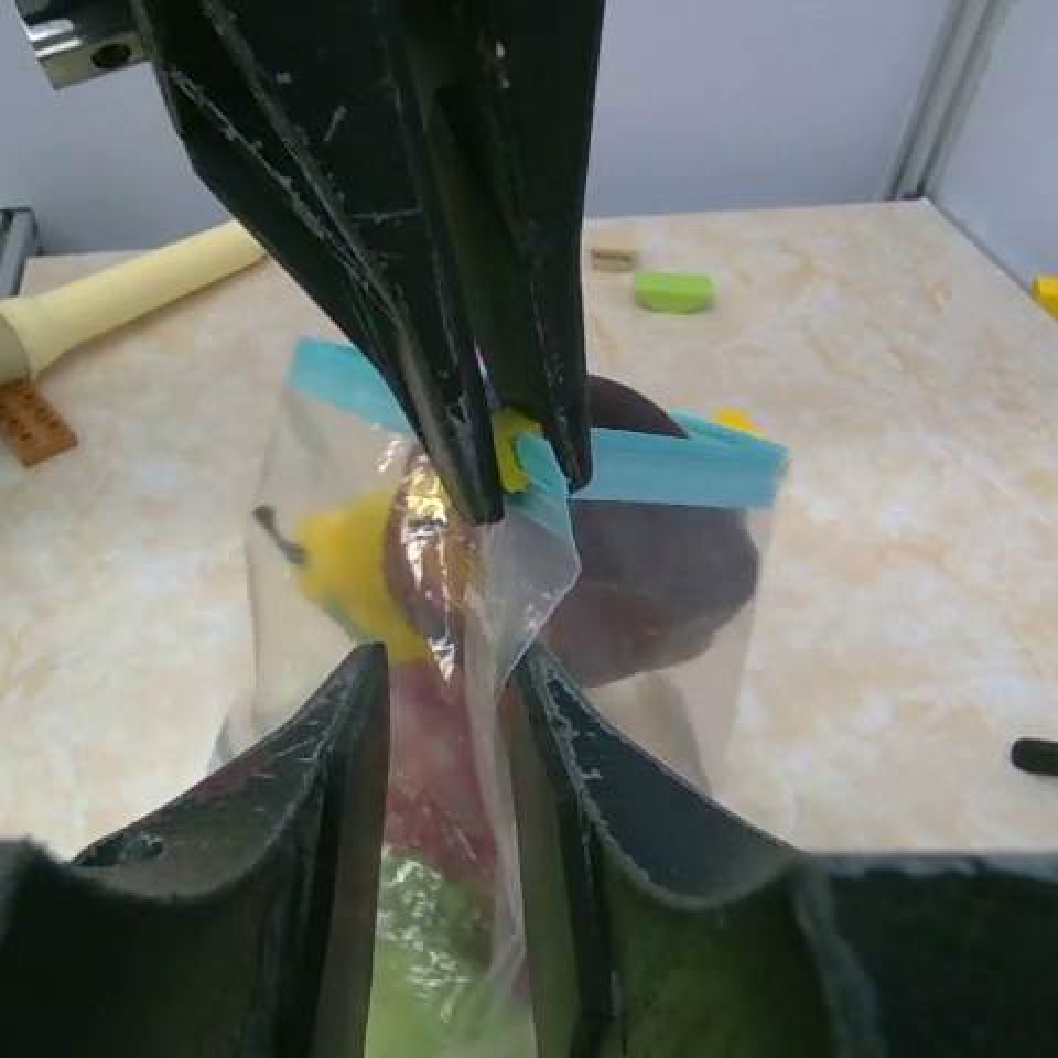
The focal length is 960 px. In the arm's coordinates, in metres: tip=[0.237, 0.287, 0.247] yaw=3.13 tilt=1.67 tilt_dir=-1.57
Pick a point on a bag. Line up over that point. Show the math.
Bag: at (415, 583)
Spot straight below the gripper: (451, 666)
Offset right in the image ≈ -0.007 m
Offset up in the image ≈ 0.013 m
Image right, in the arm's axes = (cos(yaw), sin(yaw)) = (cos(3.13), sin(3.13)) = (-1.000, 0.012)
Image up, in the arm's axes = (-sin(yaw), cos(yaw)) = (-0.012, -1.000)
Move = offset right * image right + offset up * image up = -0.007 * (-1.000, 0.012) + 0.013 * (-0.012, -1.000) = (0.007, -0.013) m
New position = tip + move = (0.237, 0.287) + (0.007, -0.013) = (0.244, 0.274) m
Distance to move = sqrt(0.007^2 + (-0.013)^2) = 0.015 m
Already lined up (within 0.02 m)? 0.015 < 0.02, so yes
